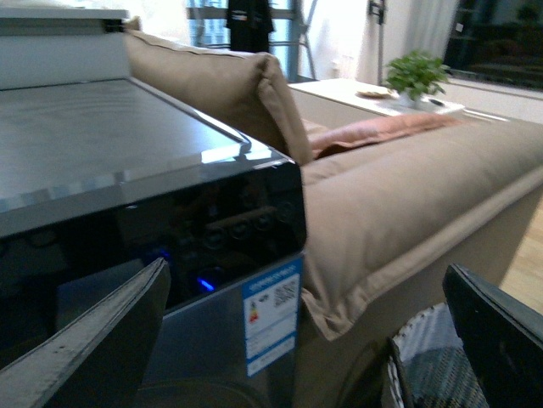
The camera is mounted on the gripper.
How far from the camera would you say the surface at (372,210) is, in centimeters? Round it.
51 cm
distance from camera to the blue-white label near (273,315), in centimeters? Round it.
35 cm
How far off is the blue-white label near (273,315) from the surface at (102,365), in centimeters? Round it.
29 cm
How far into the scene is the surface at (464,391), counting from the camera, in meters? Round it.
0.81 m
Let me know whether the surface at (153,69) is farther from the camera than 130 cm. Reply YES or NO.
NO
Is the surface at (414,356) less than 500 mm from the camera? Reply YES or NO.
NO
